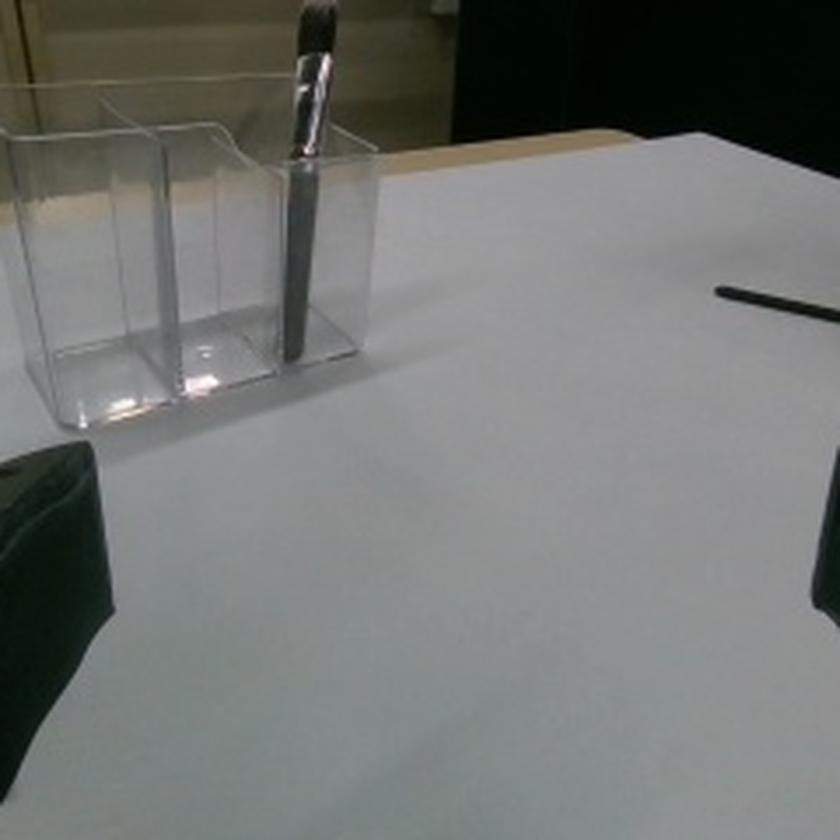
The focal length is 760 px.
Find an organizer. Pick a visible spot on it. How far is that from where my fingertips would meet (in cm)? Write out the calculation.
Where the fingertips would meet: pixel (450, 469), depth ≈ 11.4 cm
Organizer: pixel (145, 173), depth ≈ 23.0 cm
Forward = object depth − fingertip depth = 23.0 − 11.4 = 11.6 cm
Right of the fingertips ≈ -8.3 cm
Down from the fingertips ≈ -8.2 cm
Total distance = √(forward² + right² + down²) = √(11.6² + (-8.3)² + (-8.2)²) = 16.5 cm
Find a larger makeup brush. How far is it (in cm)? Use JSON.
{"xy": [309, 85], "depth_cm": 29.2}
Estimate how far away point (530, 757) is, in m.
0.18
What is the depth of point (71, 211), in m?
0.22
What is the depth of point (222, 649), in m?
0.20
